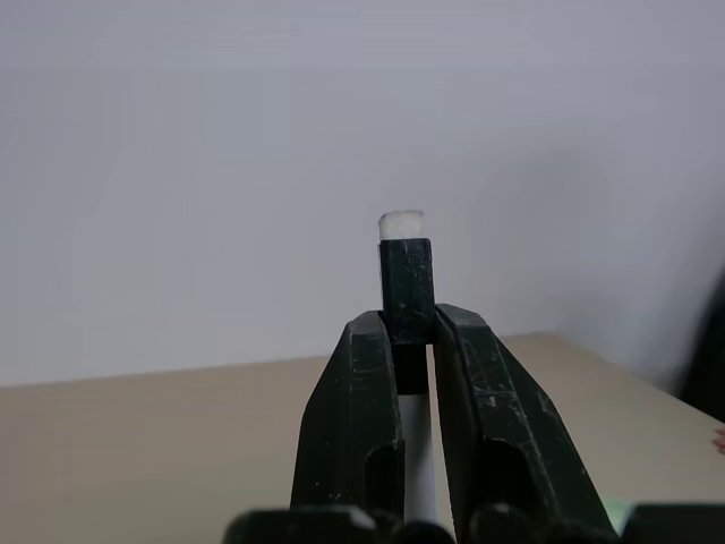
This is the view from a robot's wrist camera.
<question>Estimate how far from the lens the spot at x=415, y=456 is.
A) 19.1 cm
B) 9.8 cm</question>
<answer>B</answer>
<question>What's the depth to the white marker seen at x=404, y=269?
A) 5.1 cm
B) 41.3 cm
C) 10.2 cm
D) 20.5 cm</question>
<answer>C</answer>
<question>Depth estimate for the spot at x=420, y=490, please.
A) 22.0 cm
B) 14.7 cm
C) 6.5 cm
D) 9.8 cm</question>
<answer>D</answer>
